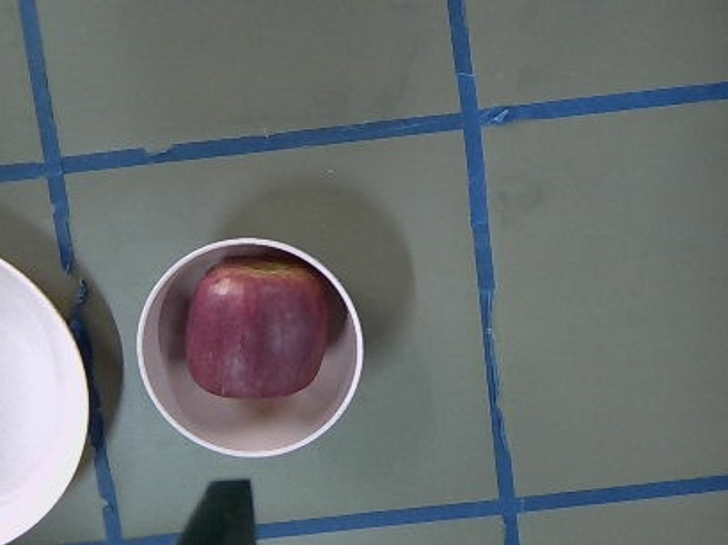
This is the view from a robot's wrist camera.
Query: From the fingertips, how far forward (along the gripper axis) is the bowl at (279, 425) in m? Number only.
Result: 0.297
Query: How far are the pincers' tips from the apple in m? Number only.
Result: 0.291
Query: Left or right: which way must the jaws travel to line up with the bowl at (279, 425)?
Result: left
